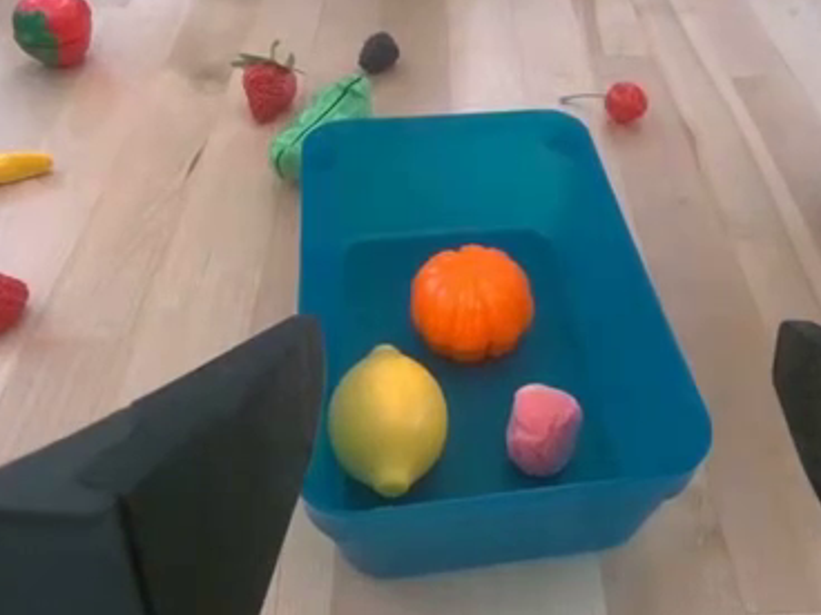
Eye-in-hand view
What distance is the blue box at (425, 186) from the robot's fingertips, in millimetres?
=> Estimated at 253 millimetres.
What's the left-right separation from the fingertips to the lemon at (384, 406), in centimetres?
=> It comes to 4.3 centimetres left.
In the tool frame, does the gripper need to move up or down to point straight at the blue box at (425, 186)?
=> To aim directly at the blue box at (425, 186), the end effector must shift, in its own frame, down.
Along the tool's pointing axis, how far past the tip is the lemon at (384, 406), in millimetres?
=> Around 121 millimetres forward.
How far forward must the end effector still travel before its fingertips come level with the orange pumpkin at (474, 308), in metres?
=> The orange pumpkin at (474, 308) is 0.174 metres ahead.
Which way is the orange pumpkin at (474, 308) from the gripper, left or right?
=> Confirmed: left.
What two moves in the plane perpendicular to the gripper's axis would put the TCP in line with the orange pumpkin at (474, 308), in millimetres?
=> It's 12 millimetres left and 71 millimetres down in the gripper's frame.
